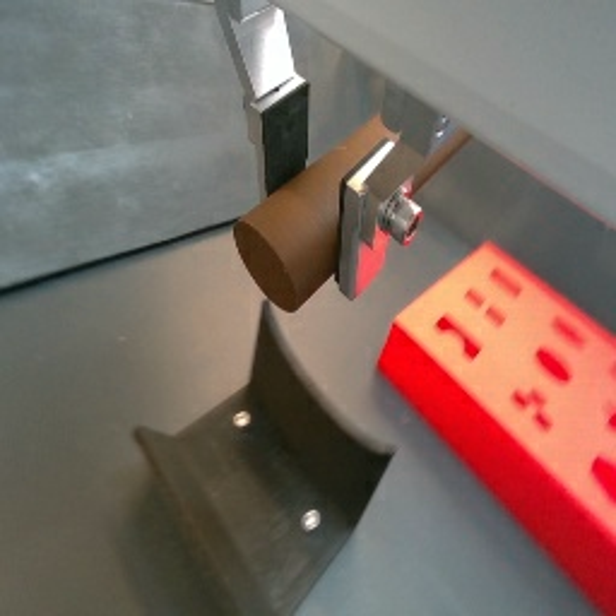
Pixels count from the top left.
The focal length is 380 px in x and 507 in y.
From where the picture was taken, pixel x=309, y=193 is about 131 mm away.
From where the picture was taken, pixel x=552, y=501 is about 283 mm away.
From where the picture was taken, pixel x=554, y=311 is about 427 mm away.
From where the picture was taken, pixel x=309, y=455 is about 279 mm away.
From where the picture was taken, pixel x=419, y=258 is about 525 mm away.
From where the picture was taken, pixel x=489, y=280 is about 432 mm away.
